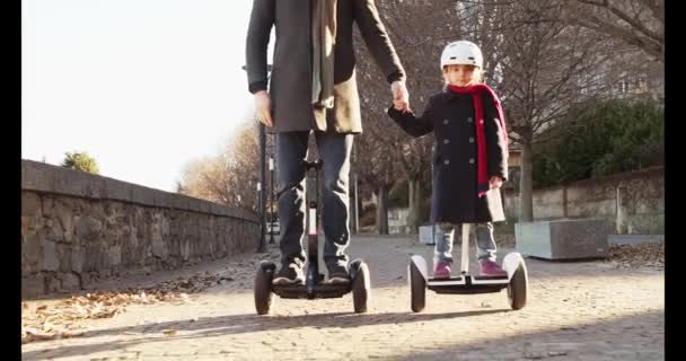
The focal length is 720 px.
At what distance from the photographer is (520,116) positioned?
16.6 m

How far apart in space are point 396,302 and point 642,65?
14.8 m

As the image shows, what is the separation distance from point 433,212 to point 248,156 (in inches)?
1643

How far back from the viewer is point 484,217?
4281 millimetres

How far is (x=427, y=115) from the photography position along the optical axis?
448 centimetres

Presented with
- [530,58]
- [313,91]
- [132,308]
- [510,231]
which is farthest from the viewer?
[510,231]

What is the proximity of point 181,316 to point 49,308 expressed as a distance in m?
1.29

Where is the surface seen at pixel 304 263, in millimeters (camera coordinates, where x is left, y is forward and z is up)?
(228, 4234, -487)

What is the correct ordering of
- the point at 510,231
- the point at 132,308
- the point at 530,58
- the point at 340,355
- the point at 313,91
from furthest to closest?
the point at 510,231 → the point at 530,58 → the point at 132,308 → the point at 313,91 → the point at 340,355

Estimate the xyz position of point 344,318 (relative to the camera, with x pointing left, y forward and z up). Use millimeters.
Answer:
(-10, 4176, -800)

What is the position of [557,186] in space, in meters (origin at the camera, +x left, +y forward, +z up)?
(-8.24, 27.66, -0.24)

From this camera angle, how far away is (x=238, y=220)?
63.1 feet

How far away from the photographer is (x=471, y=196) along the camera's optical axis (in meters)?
4.28

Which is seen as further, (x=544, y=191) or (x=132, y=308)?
(x=544, y=191)

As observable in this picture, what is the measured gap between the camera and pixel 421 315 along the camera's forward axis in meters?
4.30

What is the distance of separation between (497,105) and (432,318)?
134 centimetres

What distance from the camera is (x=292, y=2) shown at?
13.9 ft

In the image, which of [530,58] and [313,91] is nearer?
[313,91]

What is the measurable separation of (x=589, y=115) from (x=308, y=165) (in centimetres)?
1919

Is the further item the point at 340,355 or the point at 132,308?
the point at 132,308

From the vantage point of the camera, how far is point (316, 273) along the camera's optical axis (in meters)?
4.07

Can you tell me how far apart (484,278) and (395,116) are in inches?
43.2

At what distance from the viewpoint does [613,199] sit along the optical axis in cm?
2322
